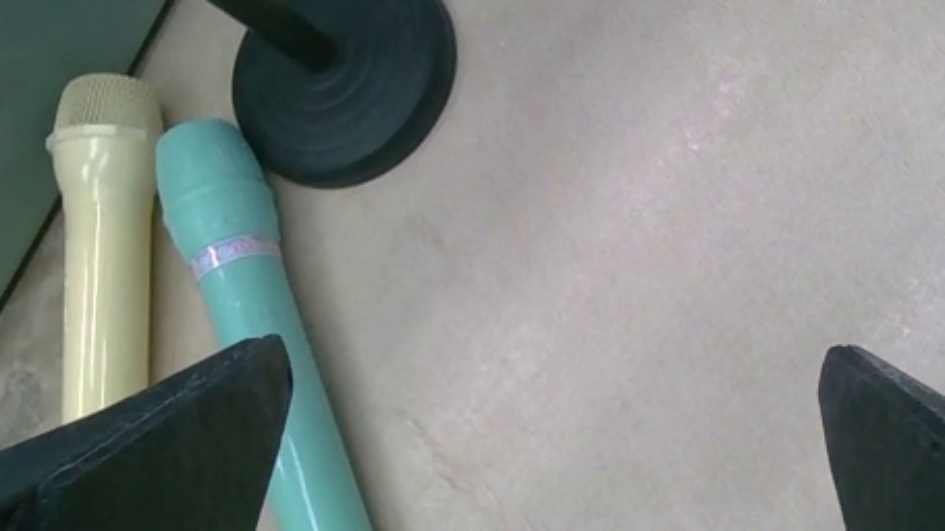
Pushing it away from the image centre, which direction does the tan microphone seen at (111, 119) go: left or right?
left
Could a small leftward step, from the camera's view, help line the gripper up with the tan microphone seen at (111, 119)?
yes
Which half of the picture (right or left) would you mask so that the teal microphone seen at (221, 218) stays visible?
right
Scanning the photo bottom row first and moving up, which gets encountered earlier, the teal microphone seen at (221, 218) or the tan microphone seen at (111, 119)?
the teal microphone
